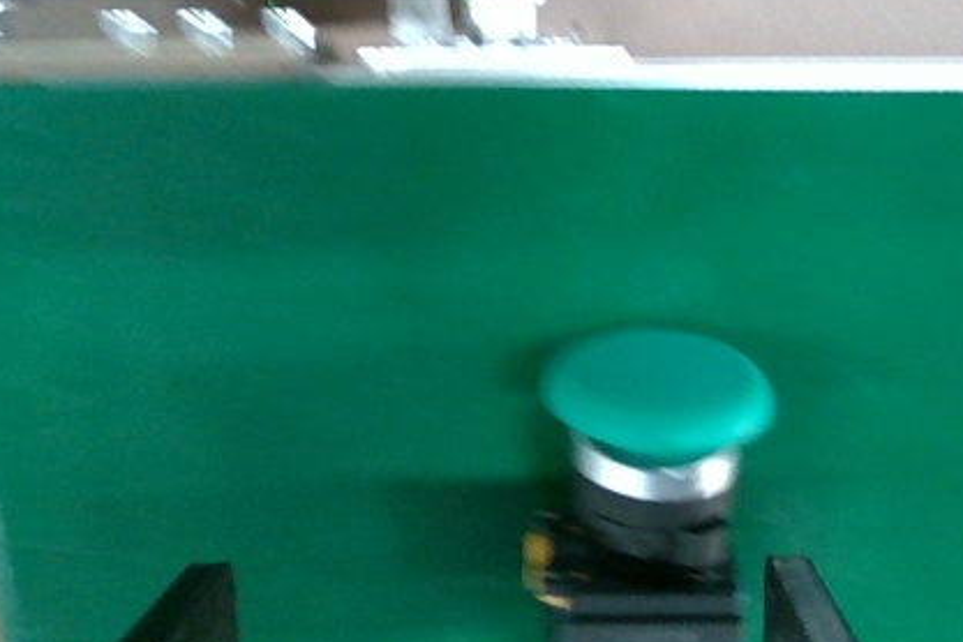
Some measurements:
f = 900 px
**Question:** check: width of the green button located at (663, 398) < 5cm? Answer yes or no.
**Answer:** yes

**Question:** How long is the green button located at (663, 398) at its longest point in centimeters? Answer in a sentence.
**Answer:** Physically, the green button located at (663, 398) is about 4.2cm in length.

